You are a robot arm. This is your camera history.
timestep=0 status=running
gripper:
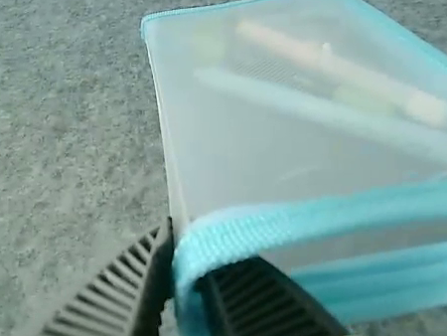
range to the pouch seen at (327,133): 21 cm
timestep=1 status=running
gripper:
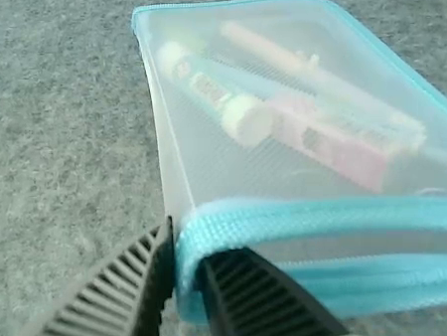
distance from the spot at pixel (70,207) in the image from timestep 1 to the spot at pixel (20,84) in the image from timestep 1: 10 cm
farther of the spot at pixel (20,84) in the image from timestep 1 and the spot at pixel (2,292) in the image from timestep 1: the spot at pixel (20,84) in the image from timestep 1
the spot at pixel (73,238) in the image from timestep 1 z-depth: 21 cm
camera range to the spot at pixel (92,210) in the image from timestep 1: 22 cm
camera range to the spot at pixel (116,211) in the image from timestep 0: 22 cm
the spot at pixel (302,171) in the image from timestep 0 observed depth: 19 cm
